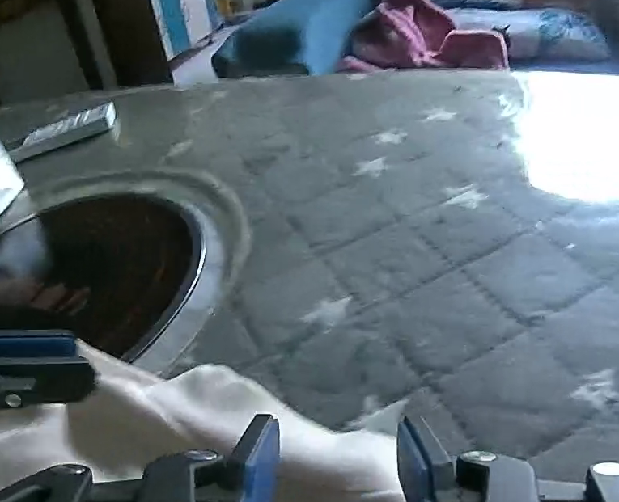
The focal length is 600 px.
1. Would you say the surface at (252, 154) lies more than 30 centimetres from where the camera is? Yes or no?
yes
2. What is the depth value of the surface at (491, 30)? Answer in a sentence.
From the viewpoint of this photo, the surface at (491, 30) is 140.6 centimetres away.
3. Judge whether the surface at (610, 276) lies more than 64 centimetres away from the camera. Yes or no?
no
